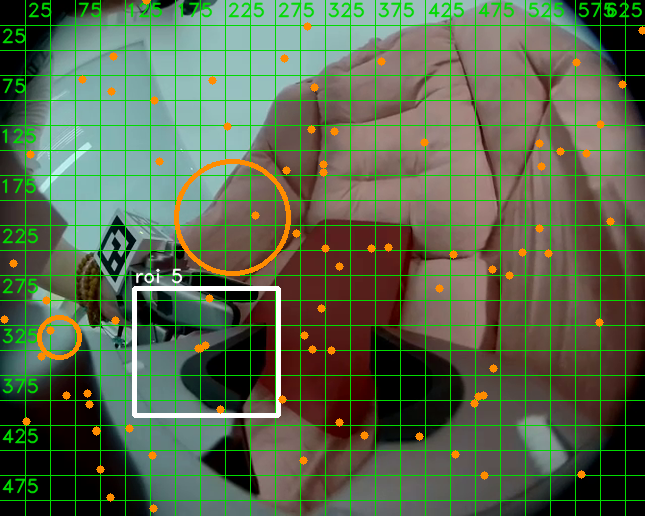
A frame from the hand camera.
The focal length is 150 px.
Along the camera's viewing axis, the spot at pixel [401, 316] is 6.0 inches out.
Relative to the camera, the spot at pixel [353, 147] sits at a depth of 11.1 inches.
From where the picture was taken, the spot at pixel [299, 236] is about 14.0 inches away.
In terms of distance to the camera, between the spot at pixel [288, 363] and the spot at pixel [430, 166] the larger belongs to the spot at pixel [430, 166].
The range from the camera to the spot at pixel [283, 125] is 12.6 inches.
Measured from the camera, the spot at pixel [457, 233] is 6.3 inches away.
